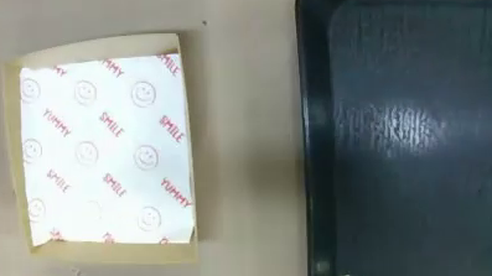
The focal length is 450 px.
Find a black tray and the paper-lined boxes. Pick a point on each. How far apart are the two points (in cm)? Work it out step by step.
Black tray: pixel (461, 170), depth ~ 25.8 cm
Paper-lined boxes: pixel (107, 146), depth ~ 31.5 cm
Gap across the image ~ 23.6 cm
Depth gap = 31.5 - 25.8 = 5.7 cm
Straight-line distance = sqrt(gap across the image**2 + depth gap**2) = sqrt(23.6**2 + 5.7**2) = 24.3 cm
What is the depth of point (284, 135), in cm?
28.5
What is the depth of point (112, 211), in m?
0.324
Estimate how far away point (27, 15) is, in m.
0.310
